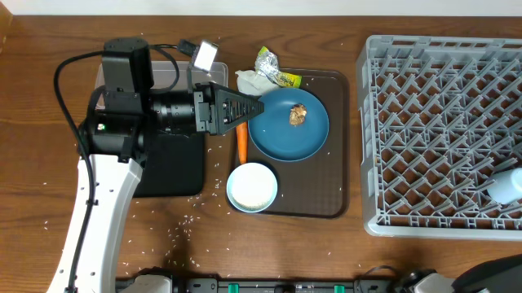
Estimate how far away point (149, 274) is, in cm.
68.5
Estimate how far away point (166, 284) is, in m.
0.665
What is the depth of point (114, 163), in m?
0.444
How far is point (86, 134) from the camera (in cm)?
45.8
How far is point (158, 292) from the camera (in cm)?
63.6
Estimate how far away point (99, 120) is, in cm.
46.7
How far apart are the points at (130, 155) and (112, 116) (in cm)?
6.4
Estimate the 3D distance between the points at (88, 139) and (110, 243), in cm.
13.0
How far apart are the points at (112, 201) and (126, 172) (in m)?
0.037
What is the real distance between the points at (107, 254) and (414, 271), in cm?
56.3
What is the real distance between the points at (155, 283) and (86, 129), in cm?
31.8
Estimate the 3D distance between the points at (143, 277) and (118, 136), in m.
0.334
